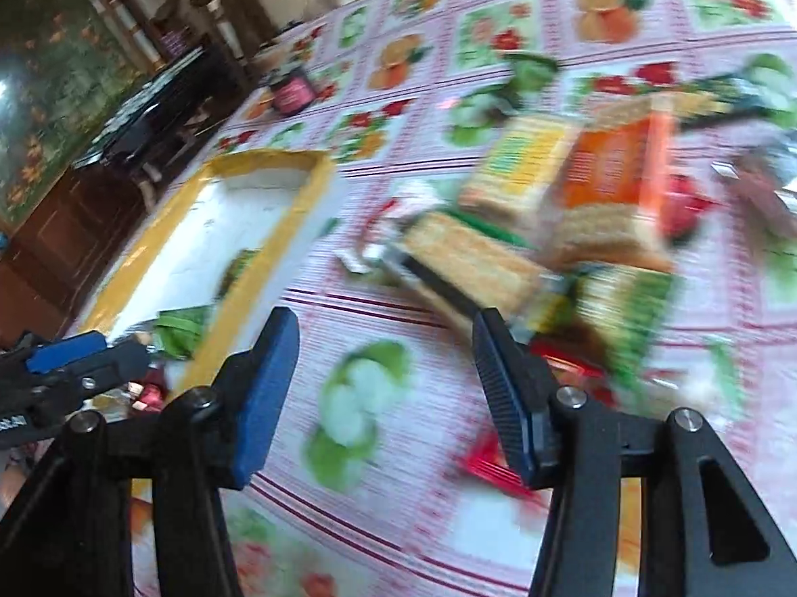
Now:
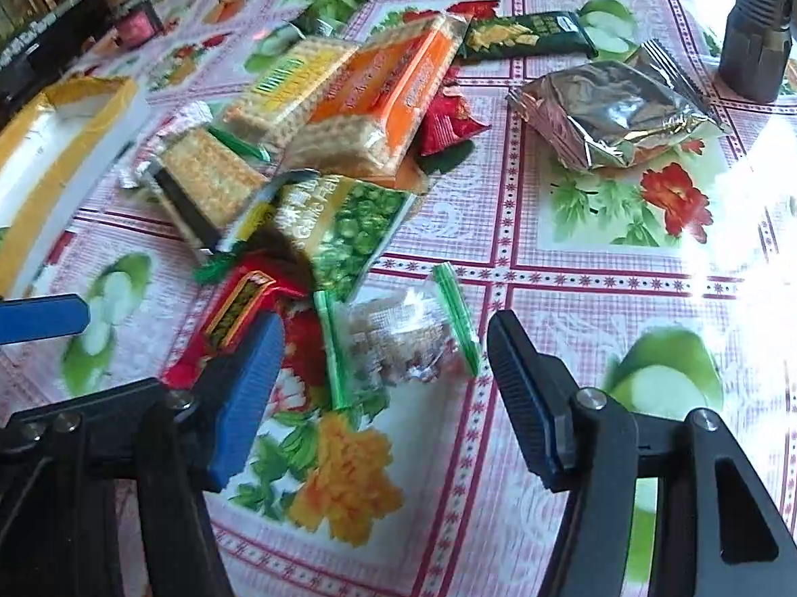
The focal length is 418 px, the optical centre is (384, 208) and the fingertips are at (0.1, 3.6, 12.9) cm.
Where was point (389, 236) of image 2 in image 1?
[659, 313]
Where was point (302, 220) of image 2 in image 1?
[611, 311]
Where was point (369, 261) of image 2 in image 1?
[647, 337]
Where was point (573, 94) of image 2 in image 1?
[785, 170]
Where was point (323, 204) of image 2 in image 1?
[623, 295]
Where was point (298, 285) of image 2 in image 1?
[595, 366]
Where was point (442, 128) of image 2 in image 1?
[683, 208]
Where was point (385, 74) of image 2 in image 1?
[630, 159]
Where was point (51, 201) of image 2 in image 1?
[259, 283]
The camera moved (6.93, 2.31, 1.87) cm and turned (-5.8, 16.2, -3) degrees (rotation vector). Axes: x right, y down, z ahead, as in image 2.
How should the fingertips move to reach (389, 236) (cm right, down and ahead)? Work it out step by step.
Same point in image 1: (659, 313)
Lens distortion: too large to triangulate
Depth: about 14.9 cm
Right of the camera = (x - centre x) * depth / focal length = (389 - 384) * 14.9 / 418 = 0.2 cm
Down from the camera = (y - centre y) * depth / focal length = (236 - 208) * 14.9 / 418 = 1.0 cm
Offset = (right, down, depth) - fingertips = (0.2, 1.0, 14.9) - (0.1, 3.6, 12.9) = (0.1, -2.6, 2.0) cm
Between the fingers? no
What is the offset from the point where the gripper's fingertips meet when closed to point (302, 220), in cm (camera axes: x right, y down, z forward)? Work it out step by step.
Same point in image 1: (611, 311)
Lens distortion: too large to triangulate
Depth: about 14.5 cm
Right of the camera = (x - centre x) * depth / focal length = (302 - 384) * 14.5 / 418 = -2.8 cm
Down from the camera = (y - centre y) * depth / focal length = (220 - 208) * 14.5 / 418 = 0.4 cm
Offset = (right, down, depth) - fingertips = (-2.8, 0.4, 14.5) - (0.1, 3.6, 12.9) = (-2.9, -3.2, 1.6) cm
Between the fingers? no
